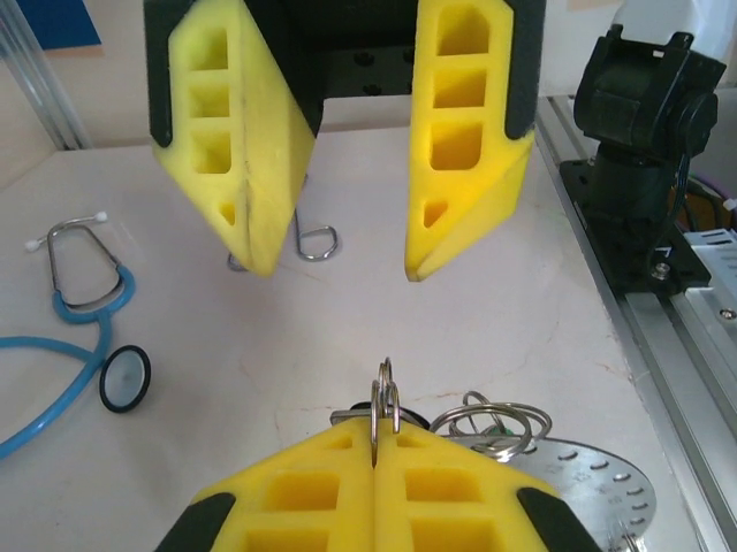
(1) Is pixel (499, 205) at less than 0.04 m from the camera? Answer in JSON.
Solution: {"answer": false}
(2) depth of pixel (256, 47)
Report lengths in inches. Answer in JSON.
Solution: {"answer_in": 4.3}
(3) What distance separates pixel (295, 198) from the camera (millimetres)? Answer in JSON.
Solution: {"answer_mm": 136}
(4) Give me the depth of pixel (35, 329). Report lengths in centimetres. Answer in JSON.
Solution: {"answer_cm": 38.2}
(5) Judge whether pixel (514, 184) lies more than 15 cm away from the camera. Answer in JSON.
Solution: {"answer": false}
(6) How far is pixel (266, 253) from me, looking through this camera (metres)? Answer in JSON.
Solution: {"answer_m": 0.114}
